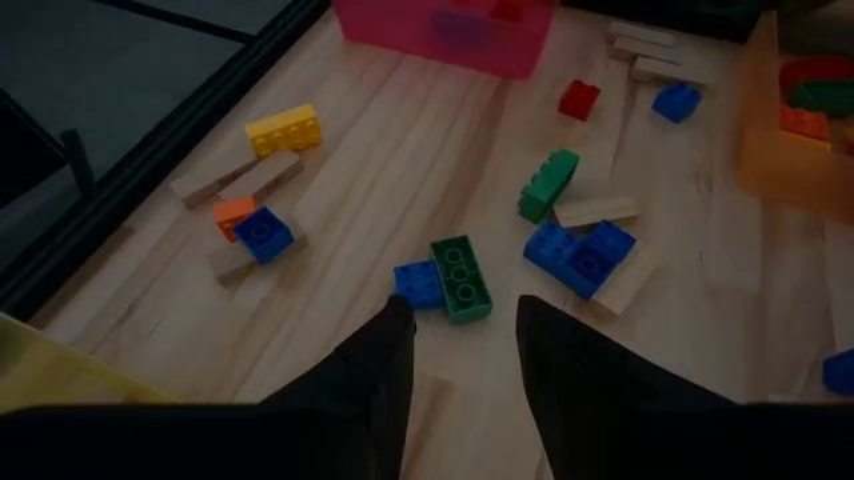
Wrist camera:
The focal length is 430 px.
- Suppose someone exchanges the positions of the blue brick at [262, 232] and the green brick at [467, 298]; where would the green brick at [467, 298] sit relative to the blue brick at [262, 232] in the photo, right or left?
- left
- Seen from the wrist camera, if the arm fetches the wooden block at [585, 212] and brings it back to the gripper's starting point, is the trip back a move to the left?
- yes
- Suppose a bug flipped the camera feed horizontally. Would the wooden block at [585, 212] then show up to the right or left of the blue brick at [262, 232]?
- left
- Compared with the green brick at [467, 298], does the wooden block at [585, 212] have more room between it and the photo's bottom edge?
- yes
